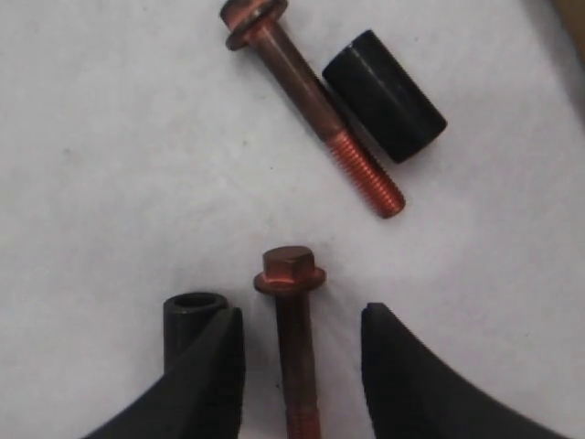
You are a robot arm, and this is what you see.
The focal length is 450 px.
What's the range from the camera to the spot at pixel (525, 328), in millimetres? 140
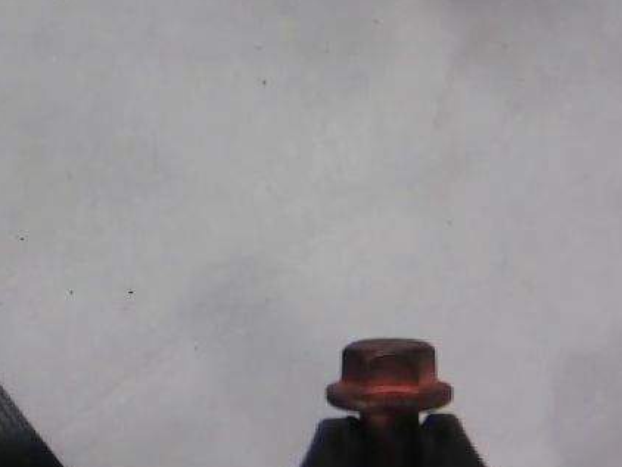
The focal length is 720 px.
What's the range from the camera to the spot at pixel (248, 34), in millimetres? 330
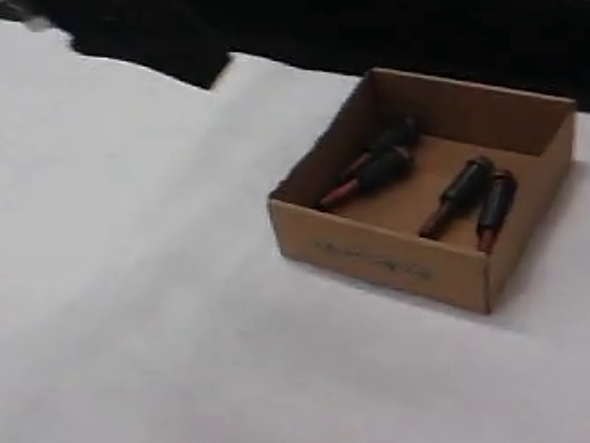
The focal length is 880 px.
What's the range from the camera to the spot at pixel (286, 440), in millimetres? 489
